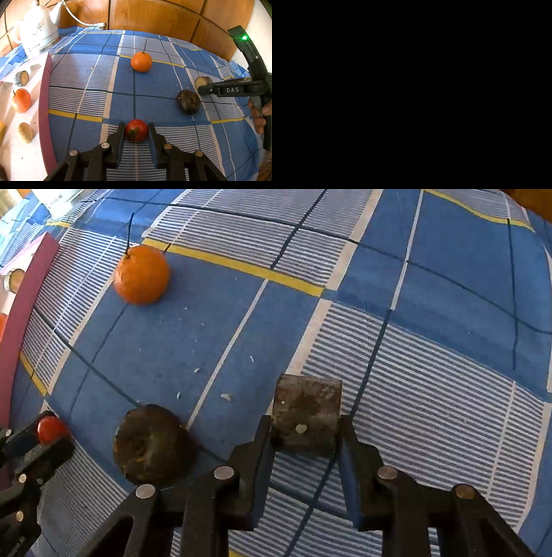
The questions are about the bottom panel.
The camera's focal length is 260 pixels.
* **width across the cut root chunk near <307, 414>:** 27 millimetres
* **the cut root chunk near <307, 414> depth value:** 99 millimetres
